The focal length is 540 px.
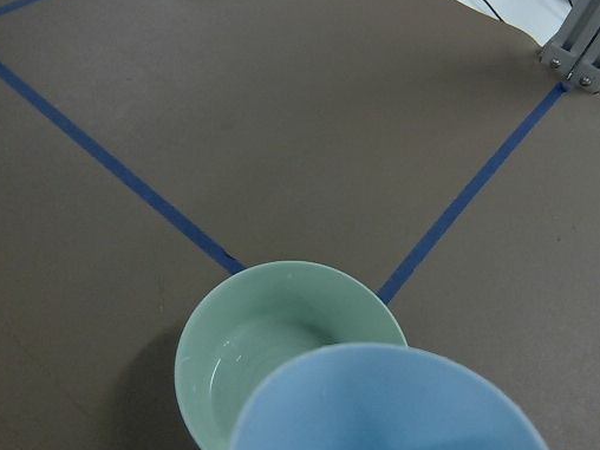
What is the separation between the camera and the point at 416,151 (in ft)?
1.419

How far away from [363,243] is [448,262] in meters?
0.061

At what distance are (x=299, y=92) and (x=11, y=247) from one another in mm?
244

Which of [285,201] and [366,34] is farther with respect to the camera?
[366,34]

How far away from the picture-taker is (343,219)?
386 mm

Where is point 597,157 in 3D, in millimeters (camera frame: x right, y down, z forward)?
(255, -58, 456)

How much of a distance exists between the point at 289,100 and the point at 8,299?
249 millimetres

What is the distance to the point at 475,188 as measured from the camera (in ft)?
1.372

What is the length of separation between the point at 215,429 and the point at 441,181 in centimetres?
24.4

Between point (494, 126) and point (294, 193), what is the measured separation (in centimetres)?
19.4

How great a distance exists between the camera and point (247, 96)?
0.445 m

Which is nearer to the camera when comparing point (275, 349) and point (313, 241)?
point (275, 349)

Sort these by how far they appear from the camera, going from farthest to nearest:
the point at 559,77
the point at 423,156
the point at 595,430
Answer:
the point at 559,77 > the point at 423,156 > the point at 595,430

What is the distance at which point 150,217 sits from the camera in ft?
1.206

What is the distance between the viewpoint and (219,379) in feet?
1.003

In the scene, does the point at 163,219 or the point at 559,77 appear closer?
the point at 163,219

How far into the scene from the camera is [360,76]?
0.477 m

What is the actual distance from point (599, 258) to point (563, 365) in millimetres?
99

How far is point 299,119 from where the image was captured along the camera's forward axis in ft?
1.432

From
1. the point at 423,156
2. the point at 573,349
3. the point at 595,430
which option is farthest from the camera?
the point at 423,156

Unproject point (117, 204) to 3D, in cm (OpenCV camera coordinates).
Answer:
(-12.2, -1.4, 37.0)

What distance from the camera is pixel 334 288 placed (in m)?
0.313

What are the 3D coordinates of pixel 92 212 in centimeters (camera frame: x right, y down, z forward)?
(-13.6, -0.9, 36.4)
